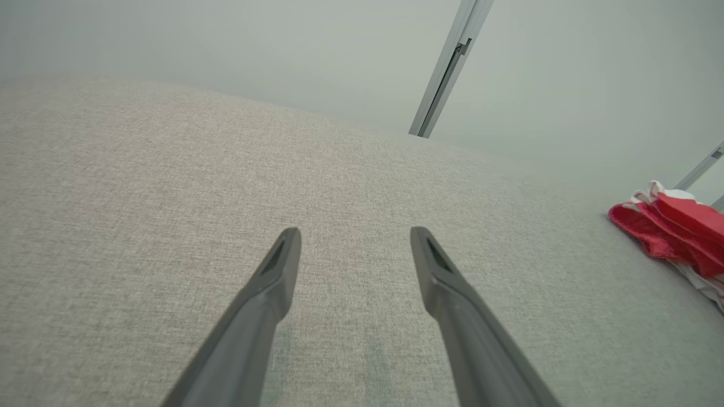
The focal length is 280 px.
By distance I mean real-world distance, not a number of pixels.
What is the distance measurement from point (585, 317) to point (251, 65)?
1.793ft

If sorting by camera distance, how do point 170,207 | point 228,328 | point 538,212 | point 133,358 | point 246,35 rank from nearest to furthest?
point 228,328 < point 133,358 < point 170,207 < point 538,212 < point 246,35

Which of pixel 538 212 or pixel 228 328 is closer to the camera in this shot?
pixel 228 328

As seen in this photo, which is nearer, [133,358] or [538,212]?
[133,358]

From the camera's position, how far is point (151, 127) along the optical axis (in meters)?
0.218

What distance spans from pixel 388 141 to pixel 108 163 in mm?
232

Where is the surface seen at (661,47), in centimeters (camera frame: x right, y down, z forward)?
(56.6, -28.2, 47.8)

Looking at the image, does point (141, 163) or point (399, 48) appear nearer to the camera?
point (141, 163)

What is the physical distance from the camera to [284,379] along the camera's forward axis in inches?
4.62

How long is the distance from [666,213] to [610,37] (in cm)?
38.6

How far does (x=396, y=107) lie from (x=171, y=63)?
401 mm

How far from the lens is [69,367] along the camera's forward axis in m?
0.100

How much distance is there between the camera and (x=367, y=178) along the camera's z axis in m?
0.234

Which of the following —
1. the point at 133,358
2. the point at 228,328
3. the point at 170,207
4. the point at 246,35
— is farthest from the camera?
the point at 246,35

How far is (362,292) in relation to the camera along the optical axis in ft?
0.510

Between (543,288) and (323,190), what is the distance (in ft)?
0.571

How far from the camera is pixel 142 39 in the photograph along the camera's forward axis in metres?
0.442

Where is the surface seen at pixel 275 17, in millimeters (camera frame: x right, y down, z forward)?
(-133, -287, 437)

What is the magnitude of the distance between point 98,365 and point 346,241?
12.6cm

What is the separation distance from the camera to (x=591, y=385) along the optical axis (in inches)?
6.00

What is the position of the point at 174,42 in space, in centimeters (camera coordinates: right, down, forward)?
(-30.5, -25.7, 44.8)

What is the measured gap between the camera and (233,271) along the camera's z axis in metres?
0.145

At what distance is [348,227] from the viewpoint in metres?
0.188
